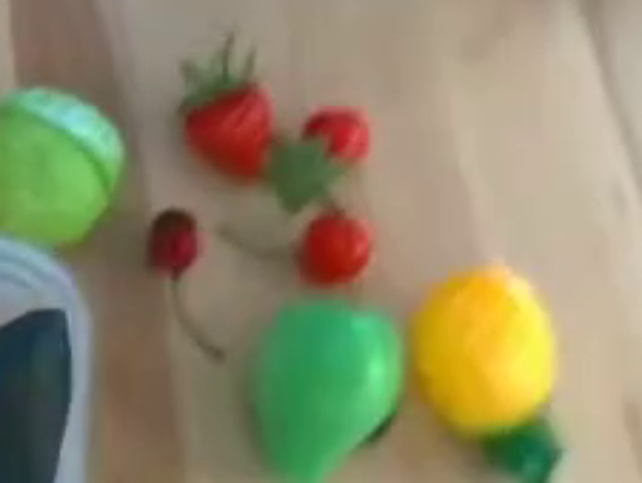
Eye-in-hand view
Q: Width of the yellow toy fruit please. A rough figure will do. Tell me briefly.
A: I'd estimate 5 cm.
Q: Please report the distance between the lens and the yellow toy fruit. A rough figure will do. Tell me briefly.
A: Looks like 32 cm.
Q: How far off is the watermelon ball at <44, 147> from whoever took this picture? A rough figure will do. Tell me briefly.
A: It's roughly 29 cm from the lens.
